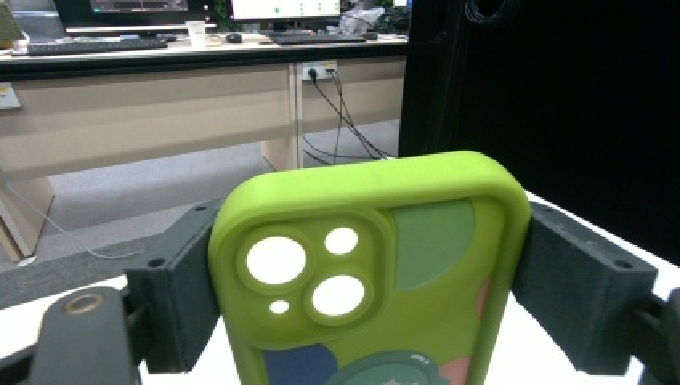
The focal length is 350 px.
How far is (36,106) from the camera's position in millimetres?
1209

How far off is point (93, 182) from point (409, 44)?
1878 millimetres

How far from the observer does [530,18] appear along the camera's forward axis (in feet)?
3.506

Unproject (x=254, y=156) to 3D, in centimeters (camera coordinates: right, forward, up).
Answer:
(-56.6, 232.0, 24.5)

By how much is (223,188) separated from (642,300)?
2.004 metres

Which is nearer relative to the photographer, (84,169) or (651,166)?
(651,166)

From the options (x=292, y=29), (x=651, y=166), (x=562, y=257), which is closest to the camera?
(x=562, y=257)

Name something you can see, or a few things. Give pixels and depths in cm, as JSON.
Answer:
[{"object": "phone case", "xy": [417, 265], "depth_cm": 8.6}]

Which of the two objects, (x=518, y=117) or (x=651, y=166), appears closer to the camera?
(x=651, y=166)

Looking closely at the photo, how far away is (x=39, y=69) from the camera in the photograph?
81.3cm

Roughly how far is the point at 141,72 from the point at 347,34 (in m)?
1.136

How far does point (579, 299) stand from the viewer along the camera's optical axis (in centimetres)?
7.2

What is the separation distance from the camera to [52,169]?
1.328 m

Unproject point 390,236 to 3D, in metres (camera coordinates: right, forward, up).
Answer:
(0.012, 0.080, -0.010)

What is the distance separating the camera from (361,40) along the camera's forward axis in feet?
5.388

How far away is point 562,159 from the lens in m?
1.100

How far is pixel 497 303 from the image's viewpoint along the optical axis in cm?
9.4

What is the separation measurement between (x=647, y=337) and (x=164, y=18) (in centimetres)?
191.4
